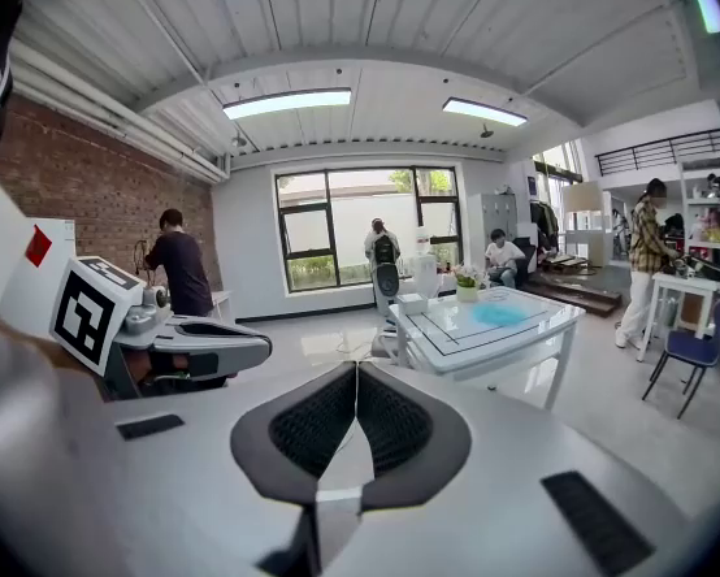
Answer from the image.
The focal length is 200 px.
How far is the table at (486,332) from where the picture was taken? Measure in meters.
0.661 m.
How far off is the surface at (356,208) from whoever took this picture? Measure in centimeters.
340.2 cm.
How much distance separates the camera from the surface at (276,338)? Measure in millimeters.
2642 mm.
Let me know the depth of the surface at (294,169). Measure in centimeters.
296.6 cm.
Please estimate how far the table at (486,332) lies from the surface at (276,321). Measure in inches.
129.1 in.
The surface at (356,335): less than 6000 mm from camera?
Yes.
